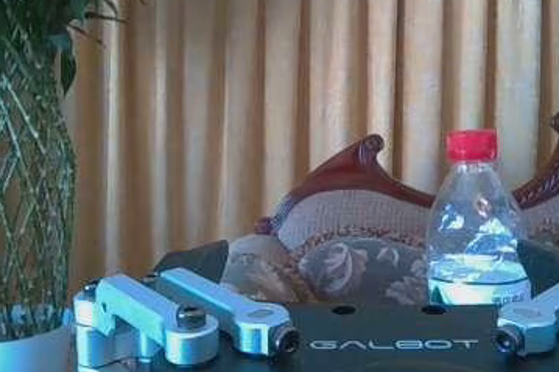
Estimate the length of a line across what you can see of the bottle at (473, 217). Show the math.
Actual span ≈ 5.8 cm
Edges: (431, 220), (519, 215)
Apparent span = √((519 - 431)² + (220 - 215)²) = 88 px
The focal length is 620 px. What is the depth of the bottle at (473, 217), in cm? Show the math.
Distance from the camera = focal length × actual span / apparent span = 620 × 5.8 / 88 = 40.9 cm
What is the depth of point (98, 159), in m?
2.426
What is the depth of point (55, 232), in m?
1.805
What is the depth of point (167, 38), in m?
2.400
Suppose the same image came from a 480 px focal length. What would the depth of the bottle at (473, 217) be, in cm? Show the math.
Distance from the camera = focal length × actual span / apparent span = 480 × 5.8 / 88 = 31.6 cm
